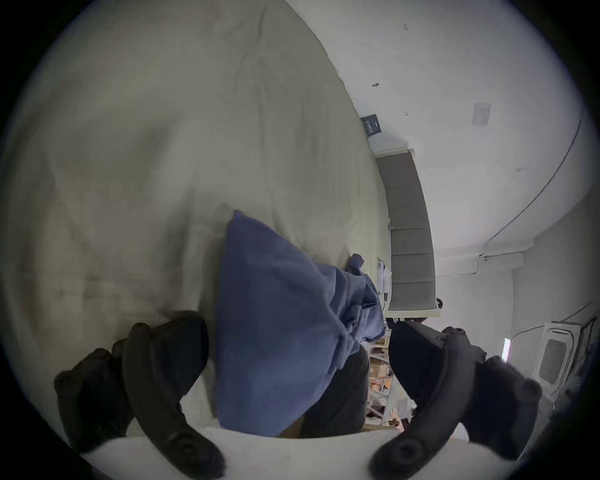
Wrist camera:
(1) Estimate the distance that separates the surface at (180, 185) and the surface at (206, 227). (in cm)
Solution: 2.8 cm
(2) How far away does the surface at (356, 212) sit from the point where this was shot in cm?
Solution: 40.8 cm
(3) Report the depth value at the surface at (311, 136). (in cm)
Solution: 21.7 cm
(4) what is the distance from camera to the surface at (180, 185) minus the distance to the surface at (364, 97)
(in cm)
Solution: -73.0 cm
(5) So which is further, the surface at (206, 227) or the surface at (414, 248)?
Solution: the surface at (414, 248)
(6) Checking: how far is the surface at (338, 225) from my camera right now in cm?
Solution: 28.3 cm
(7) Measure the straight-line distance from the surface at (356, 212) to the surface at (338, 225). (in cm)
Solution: 15.1 cm
